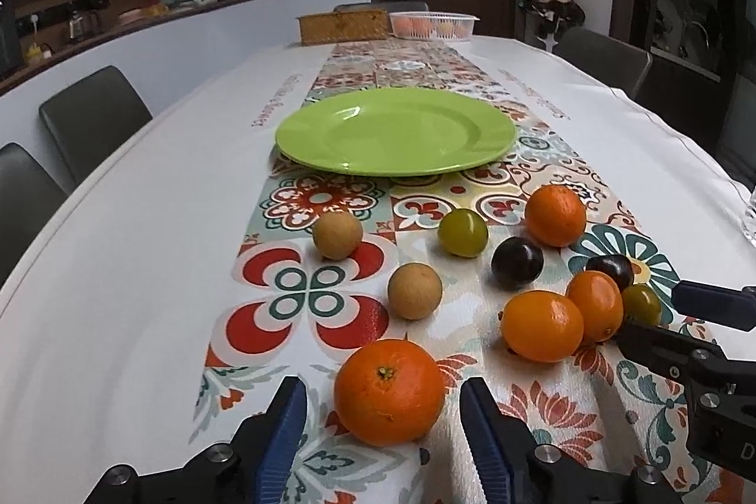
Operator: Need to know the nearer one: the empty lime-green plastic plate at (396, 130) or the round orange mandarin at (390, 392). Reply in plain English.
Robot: Weighing the empty lime-green plastic plate at (396, 130) against the round orange mandarin at (390, 392) for camera distance, the nearer is the round orange mandarin.
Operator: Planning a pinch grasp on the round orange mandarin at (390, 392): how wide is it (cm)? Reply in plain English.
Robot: The estimated width of the round orange mandarin at (390, 392) is 4.0 centimeters.
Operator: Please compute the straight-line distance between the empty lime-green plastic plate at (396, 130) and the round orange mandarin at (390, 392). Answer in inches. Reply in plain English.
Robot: The straight-line distance between the empty lime-green plastic plate at (396, 130) and the round orange mandarin at (390, 392) is 10.9 inches.
